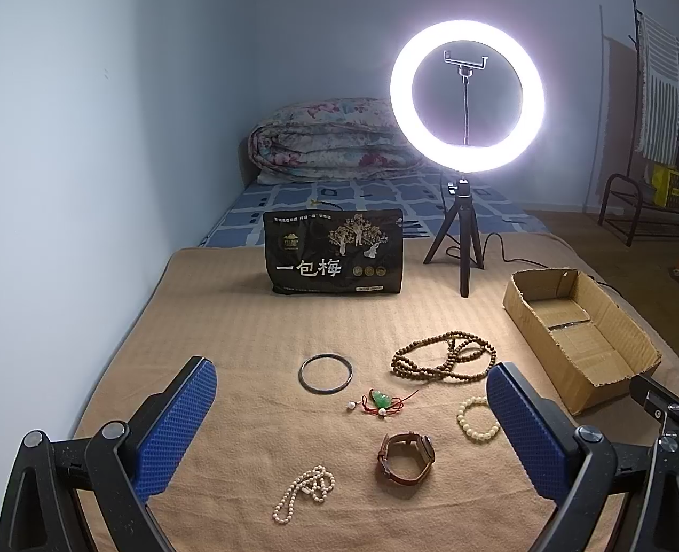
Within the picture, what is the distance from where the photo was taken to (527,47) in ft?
4.338

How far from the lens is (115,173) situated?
0.455 m

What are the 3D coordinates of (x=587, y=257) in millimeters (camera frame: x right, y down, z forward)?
(1256, -84, 1318)

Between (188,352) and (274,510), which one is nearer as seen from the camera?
(274,510)

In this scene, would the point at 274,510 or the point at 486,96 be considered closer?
the point at 274,510

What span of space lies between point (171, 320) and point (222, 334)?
4.36 inches

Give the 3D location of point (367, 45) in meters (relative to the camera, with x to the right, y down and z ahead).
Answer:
(0.134, -1.158, 1.357)

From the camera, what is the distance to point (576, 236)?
4.980 ft

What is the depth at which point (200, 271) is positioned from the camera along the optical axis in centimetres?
65.3

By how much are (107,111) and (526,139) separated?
2.325 ft

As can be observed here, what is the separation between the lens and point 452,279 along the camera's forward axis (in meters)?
0.610

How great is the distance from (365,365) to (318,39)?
5.231 ft

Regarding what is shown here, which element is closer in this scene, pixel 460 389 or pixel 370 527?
pixel 370 527

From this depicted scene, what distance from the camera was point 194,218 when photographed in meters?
0.811

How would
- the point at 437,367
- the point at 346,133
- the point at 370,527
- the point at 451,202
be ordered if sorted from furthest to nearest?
the point at 346,133
the point at 451,202
the point at 437,367
the point at 370,527

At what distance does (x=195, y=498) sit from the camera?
0.260 metres

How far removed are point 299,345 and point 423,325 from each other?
19.0 centimetres

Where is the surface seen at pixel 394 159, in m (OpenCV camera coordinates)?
(0.219, -0.468, 1.254)

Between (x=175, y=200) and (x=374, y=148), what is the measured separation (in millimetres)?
817

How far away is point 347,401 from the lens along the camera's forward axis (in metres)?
0.380

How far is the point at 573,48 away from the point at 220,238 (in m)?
2.232

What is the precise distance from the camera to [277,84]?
1.462m

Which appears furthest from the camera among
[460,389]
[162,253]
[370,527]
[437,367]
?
[162,253]
